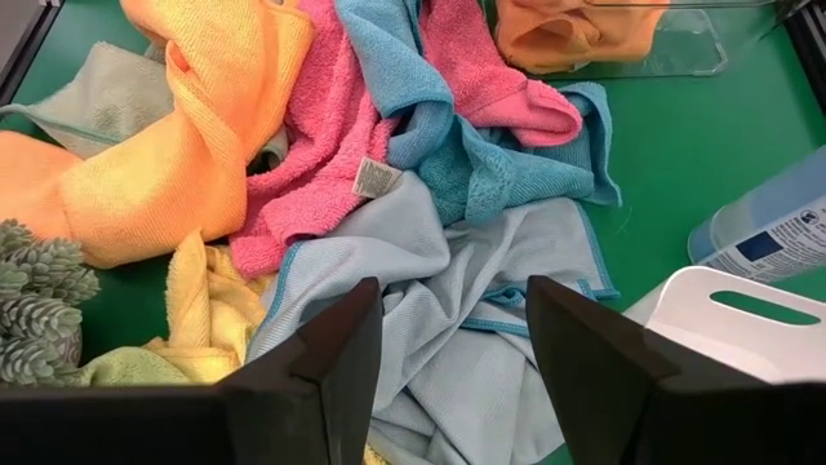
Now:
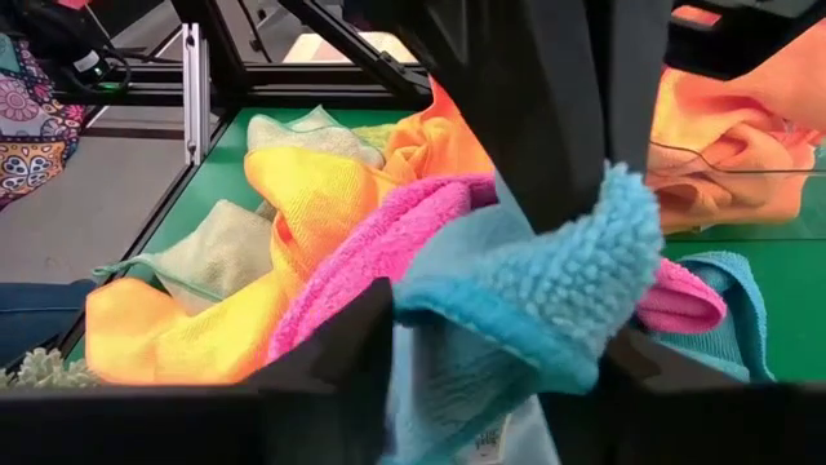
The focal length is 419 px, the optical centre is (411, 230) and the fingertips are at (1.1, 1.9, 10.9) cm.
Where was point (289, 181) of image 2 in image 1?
[178, 9]
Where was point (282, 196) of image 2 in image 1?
[172, 25]
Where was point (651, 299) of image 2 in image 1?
[527, 117]
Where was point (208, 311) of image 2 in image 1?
[107, 154]
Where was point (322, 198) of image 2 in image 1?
[216, 29]
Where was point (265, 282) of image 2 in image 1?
[168, 120]
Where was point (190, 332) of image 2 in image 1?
[91, 176]
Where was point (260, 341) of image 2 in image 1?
[172, 173]
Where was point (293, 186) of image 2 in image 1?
[183, 14]
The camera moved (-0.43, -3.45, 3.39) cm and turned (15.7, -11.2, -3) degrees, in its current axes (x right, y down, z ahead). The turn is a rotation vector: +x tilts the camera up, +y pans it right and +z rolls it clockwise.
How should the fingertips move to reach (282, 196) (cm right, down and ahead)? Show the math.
Match in image 1: (172, 25)
Lens distortion: too large to triangulate
Depth by eye ≈ 27.6 cm
Right of the camera = (x − centre x) × depth / focal length = (282 − 411) × 27.6 / 419 = -8.5 cm
Down from the camera = (y − centre y) × depth / focal length = (196 − 230) × 27.6 / 419 = -2.2 cm
From the fingertips = (right, down, depth) − fingertips = (-8.5, -2.2, 27.6) − (1.1, 1.9, 10.9) = (-9.6, -4.1, 16.7) cm
If I closed now, would that point be between the fingertips? no
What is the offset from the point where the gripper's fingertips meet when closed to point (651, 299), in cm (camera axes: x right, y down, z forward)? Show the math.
Match in image 1: (527, 117)
Lens distortion: small
Corrected for the turn = (527, 117) rotated by (-15.7, 11.2, 3) degrees = (619, 239)
Parallax in y = 239 − 299 = -60 px
Pixels from centre = 239 − 230 = 9 px
Depth = (focal length × move down − pixels from centre × move ahead) / parallax = (419 × (-3.45) − 9 × 3.39) / (-60) = (-1445.55 − 30.51) / (-60) = -1476.06 / (-60) = 24.6 cm
Right of the camera ≈ 14.2 cm
Down from the camera ≈ 4.1 cm
From the fingertips = (right, down, depth) − fingertips = (14.2, 4.1, 24.6) − (1.1, 1.9, 10.9) = (13.1, 2.2, 13.7) cm
If I closed now, would that point be between the fingertips? no
